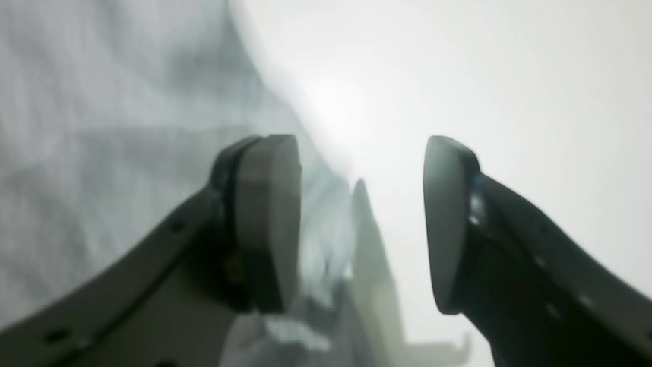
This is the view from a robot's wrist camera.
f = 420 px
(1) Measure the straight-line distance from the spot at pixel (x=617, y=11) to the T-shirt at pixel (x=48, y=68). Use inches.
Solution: 10.0in
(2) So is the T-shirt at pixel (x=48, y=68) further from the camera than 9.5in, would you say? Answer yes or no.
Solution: no
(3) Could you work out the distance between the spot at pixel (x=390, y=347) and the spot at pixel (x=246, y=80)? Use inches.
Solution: 5.6in
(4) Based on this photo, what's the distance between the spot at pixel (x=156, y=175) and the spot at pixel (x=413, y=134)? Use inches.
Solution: 4.5in
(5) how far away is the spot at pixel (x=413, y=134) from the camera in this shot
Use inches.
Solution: 7.6in
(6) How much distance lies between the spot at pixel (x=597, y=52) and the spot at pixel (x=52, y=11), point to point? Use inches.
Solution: 9.4in
